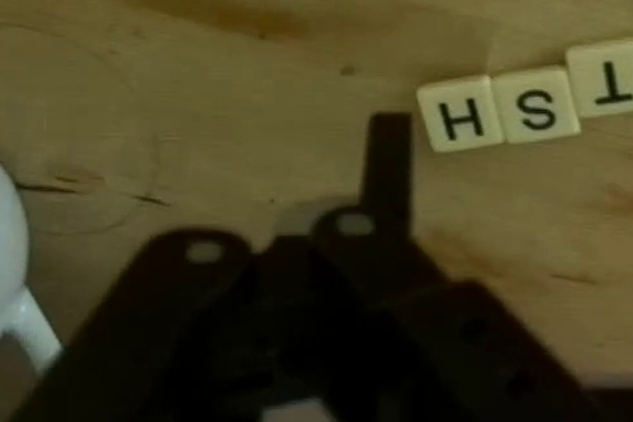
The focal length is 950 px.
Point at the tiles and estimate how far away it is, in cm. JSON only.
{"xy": [538, 106], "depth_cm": 23.3}
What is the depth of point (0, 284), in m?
0.246
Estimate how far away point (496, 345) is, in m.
0.092
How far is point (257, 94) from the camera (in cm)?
24.5
